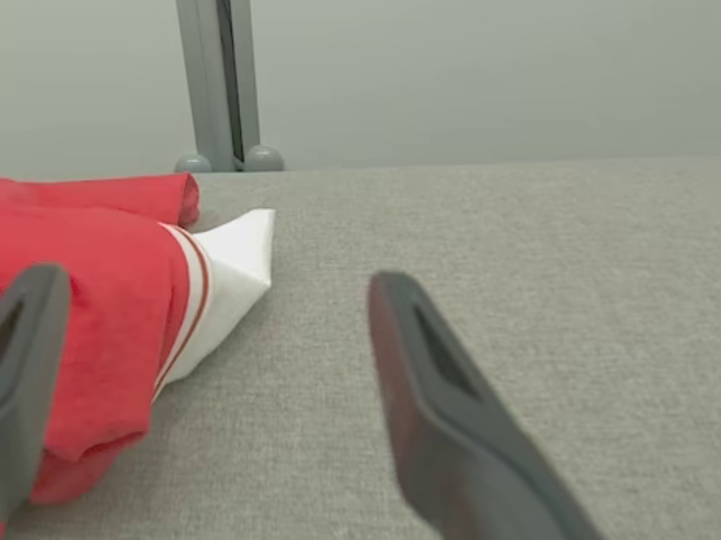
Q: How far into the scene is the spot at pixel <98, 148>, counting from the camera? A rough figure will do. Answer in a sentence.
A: In this image, the depth of the spot at pixel <98, 148> is roughly 72 cm.
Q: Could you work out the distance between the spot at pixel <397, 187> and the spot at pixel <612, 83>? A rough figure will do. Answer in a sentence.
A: The spot at pixel <397, 187> and the spot at pixel <612, 83> sit about 37 cm from each other.
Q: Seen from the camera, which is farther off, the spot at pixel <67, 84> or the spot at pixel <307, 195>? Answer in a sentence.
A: Seen from the camera, of the spot at pixel <67, 84> and the spot at pixel <307, 195> the further one is the spot at pixel <67, 84>.
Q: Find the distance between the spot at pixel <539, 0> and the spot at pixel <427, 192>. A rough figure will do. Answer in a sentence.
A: The distance of the spot at pixel <539, 0> from the spot at pixel <427, 192> is about 33 cm.
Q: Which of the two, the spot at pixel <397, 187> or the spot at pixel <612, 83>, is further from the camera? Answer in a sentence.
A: Depth comparison of the spot at pixel <397, 187> and the spot at pixel <612, 83>: the farther is the spot at pixel <612, 83>.
